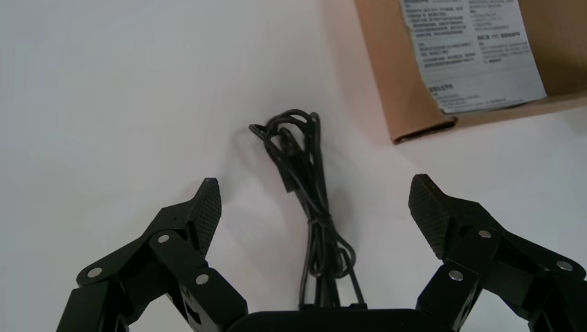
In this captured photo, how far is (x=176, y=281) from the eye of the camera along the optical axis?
82 mm

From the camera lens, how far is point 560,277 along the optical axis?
3.22 inches

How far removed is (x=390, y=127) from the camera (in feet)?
0.668

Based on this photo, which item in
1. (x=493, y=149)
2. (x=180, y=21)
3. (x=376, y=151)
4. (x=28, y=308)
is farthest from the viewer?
(x=493, y=149)

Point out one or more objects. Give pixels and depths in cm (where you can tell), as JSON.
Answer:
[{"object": "thin black tied cable", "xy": [305, 173]}, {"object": "leaflet", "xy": [471, 48], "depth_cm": 24.0}]

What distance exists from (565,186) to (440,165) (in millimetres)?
154

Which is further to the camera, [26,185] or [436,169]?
[436,169]

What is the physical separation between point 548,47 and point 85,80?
34.5cm

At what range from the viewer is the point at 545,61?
0.262 m

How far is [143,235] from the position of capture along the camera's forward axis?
102 millimetres

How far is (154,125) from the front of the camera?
15.5 centimetres

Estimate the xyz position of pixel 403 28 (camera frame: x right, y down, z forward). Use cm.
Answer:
(5.9, -7.7, 16.5)

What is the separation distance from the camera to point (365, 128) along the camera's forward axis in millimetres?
202

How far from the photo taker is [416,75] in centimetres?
16.3

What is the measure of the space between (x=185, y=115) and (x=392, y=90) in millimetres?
125

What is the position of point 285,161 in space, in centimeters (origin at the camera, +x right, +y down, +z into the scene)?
(-0.6, -0.4, 16.7)

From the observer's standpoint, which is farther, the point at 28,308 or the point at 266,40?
the point at 266,40

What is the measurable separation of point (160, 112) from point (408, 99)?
0.453ft
